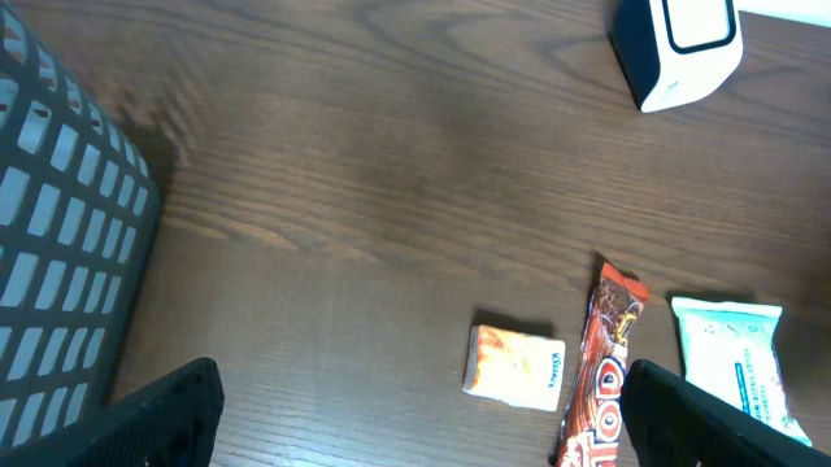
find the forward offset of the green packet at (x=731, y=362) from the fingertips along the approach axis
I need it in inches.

7.7 in

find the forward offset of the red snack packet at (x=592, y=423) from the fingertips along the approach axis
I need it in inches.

6.3 in

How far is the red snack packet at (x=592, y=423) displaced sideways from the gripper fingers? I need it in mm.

right: 137 mm

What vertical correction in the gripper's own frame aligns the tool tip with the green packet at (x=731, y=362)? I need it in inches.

down: 6.9 in

